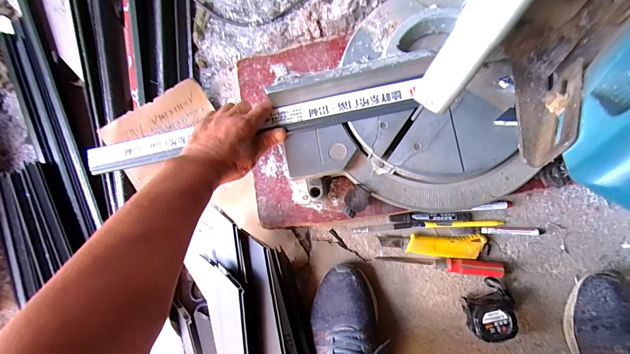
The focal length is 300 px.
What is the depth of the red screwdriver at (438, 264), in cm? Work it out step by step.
Opposite edges: (375, 257), (505, 270)
Actual size across the line of sight: about 21.8 cm
Size in pixels = sqrt((505 - 375)^2 + (270 - 257)^2) = 131 px
Distance from the camera = focal length * actual size / size in pixels = 300 * 21.8 / 131 = 49.9 cm
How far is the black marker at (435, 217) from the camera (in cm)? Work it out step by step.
Opposite edges: (389, 217), (472, 215)
Actual size across the line of sight: about 14.1 cm
Size in pixels = sqrt((472 - 389)^2 + (217 - 215)^2) = 83 px
Distance from the camera = focal length * actual size / size in pixels = 300 * 14.1 / 83 = 51.0 cm
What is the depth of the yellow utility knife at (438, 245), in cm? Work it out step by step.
Opposite edges: (380, 245), (485, 246)
Actual size across the line of sight: about 17.5 cm
Size in pixels = sqrt((485 - 380)^2 + (246 - 245)^2) = 105 px
Distance from the camera = focal length * actual size / size in pixels = 300 * 17.5 / 105 = 50.0 cm
